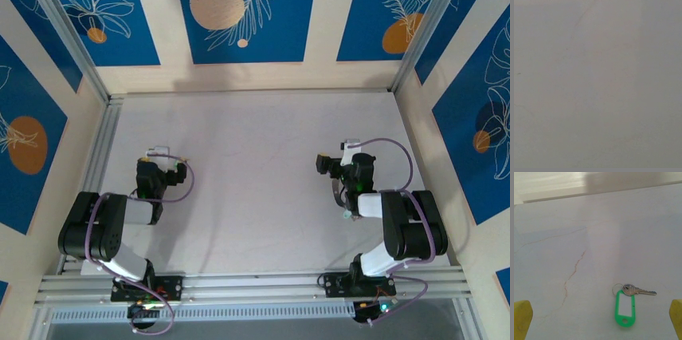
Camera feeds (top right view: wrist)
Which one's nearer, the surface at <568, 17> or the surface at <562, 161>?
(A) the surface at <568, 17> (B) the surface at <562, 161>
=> B
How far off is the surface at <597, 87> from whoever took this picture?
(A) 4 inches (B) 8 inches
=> B
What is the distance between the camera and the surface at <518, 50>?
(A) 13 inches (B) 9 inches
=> B
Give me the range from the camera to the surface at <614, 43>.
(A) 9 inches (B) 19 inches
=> A
